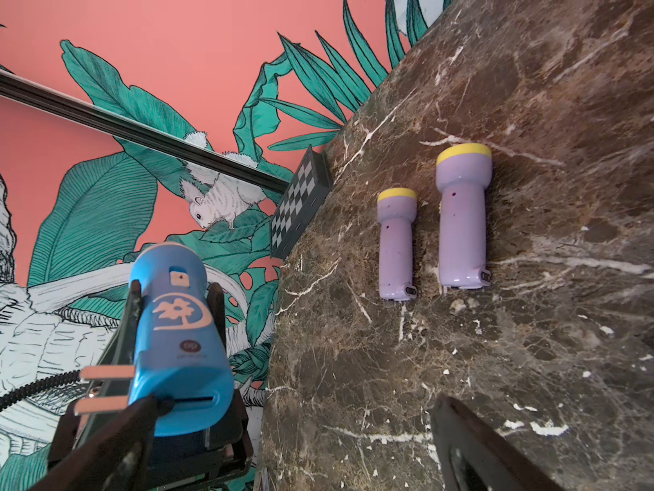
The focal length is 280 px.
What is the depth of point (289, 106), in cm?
59.2
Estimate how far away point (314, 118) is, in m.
0.610
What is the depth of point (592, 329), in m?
0.179
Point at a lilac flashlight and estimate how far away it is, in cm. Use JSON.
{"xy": [465, 161], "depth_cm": 24.7}
